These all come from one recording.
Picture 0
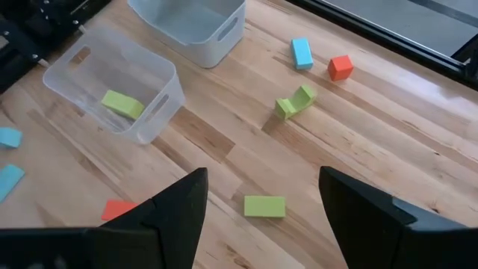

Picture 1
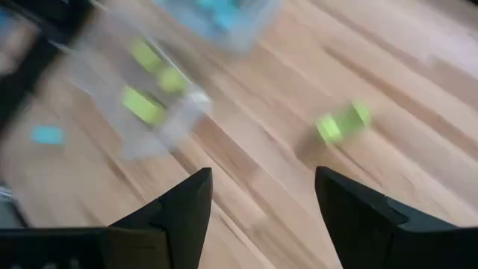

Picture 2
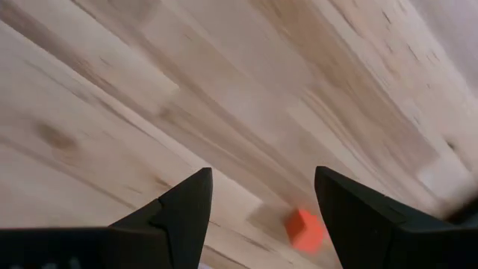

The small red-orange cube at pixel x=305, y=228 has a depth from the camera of 25 centimeters.
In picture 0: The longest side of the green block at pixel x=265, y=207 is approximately 6 centimeters.
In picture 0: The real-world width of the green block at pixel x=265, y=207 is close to 3 centimeters.
